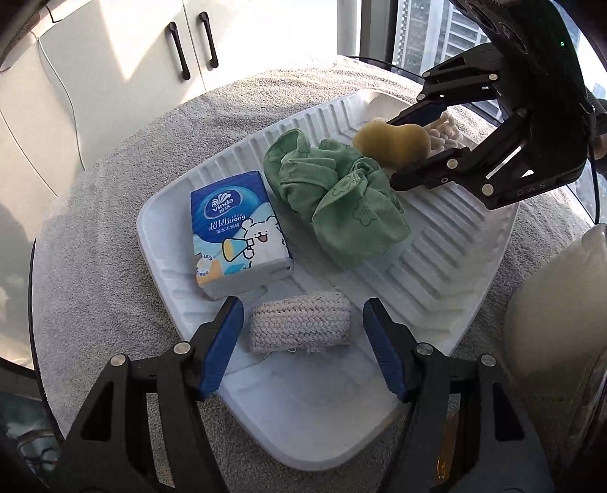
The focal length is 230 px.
Operator: Which side is the tissue pack on compared to the green cloth at [340, 192] in the image, right or left?
Robot: left
Operator: At a 2 cm opening, is the tissue pack too wide for the gripper fingers? Return a boolean.
Robot: true
Operator: In the wrist camera image, which vertical direction is the white ridged tray at [313, 410] from the tissue pack? Reply with down or up.
Robot: down
Operator: If someone slid the white ridged tray at [313, 410] over to the green cloth at [340, 192], would it travel up or down in the frame?
Robot: up
